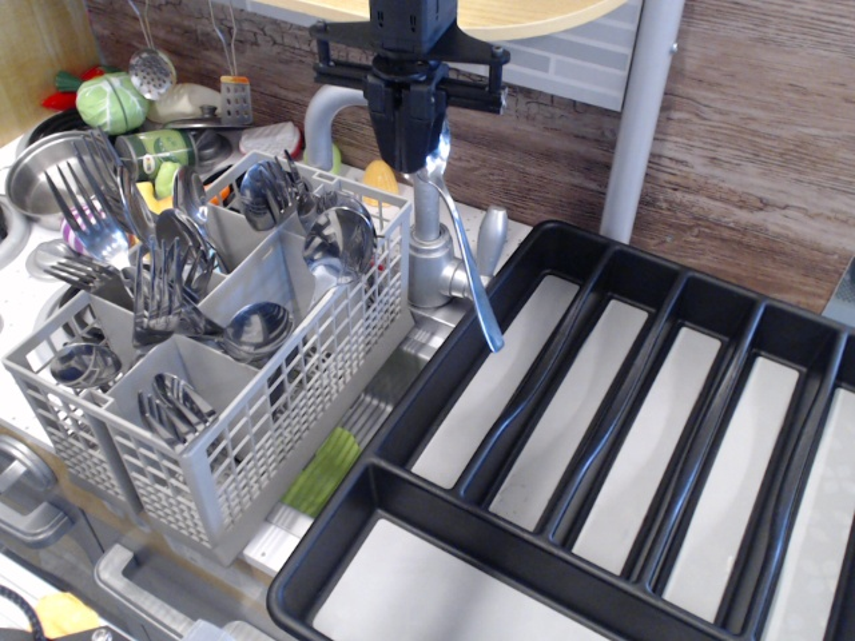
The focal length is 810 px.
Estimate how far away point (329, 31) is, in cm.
40.6
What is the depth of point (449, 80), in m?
0.40
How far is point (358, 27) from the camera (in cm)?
41.0
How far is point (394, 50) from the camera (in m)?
0.39
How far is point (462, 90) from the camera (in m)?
0.40
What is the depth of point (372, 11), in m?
0.38
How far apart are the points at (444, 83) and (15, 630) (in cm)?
29.5
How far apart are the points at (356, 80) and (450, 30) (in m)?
0.05
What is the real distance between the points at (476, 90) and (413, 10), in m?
0.05
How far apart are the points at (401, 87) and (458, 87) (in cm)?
3.0
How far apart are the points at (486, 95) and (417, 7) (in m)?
0.05
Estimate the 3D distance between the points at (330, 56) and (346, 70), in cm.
1.2
